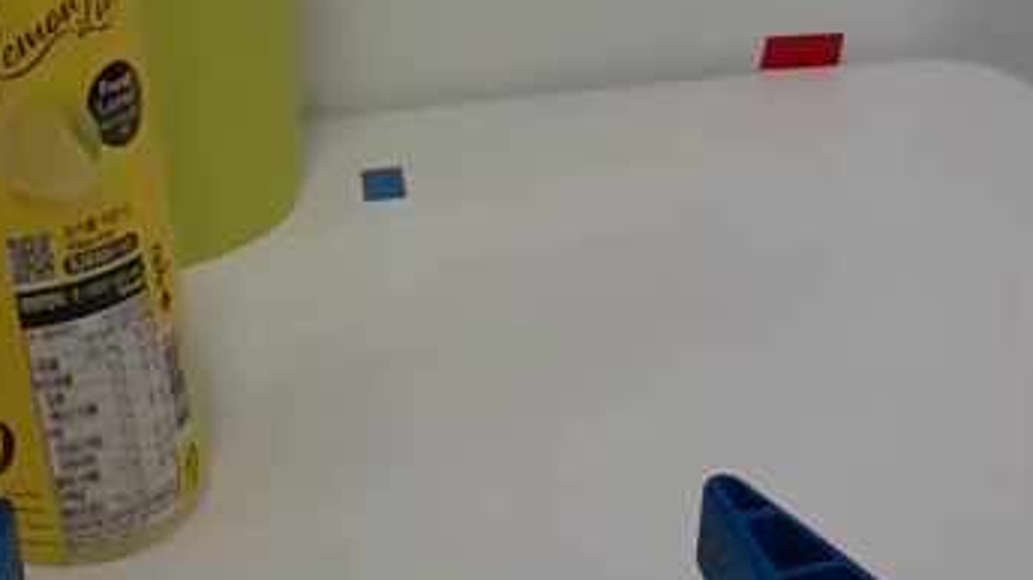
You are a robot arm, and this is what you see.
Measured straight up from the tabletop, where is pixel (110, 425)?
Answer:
41 mm
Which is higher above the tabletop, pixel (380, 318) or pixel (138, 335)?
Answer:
Pixel (138, 335)
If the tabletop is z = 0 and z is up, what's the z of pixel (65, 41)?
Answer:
136 mm
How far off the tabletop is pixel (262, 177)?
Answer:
24 mm
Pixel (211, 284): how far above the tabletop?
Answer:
0 mm
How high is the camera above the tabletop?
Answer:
196 mm
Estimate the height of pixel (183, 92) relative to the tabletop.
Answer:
71 mm
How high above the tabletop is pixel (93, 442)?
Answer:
38 mm
